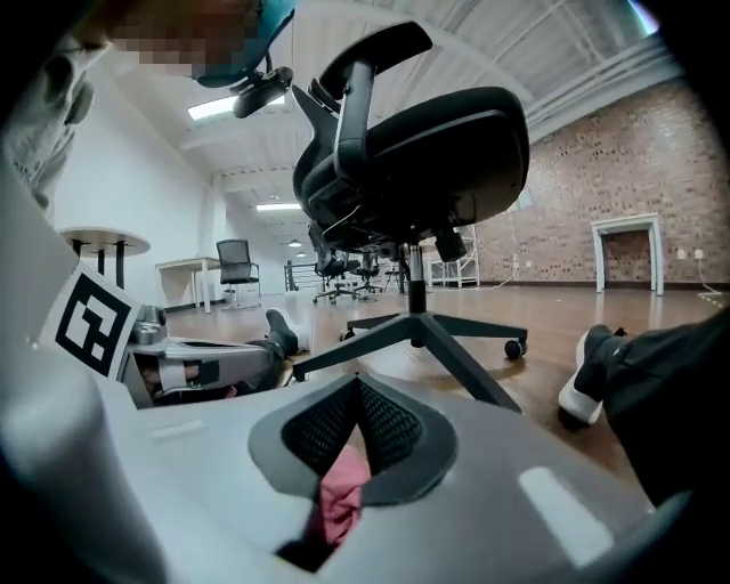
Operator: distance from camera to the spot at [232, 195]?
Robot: It's 383.5 cm away.
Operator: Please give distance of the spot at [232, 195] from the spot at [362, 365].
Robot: Looks like 570.5 cm.
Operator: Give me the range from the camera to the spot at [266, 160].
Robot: Estimated at 324.2 cm.
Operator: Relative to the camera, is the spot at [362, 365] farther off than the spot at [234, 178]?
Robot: No.
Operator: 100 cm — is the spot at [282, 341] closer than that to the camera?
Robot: Yes.
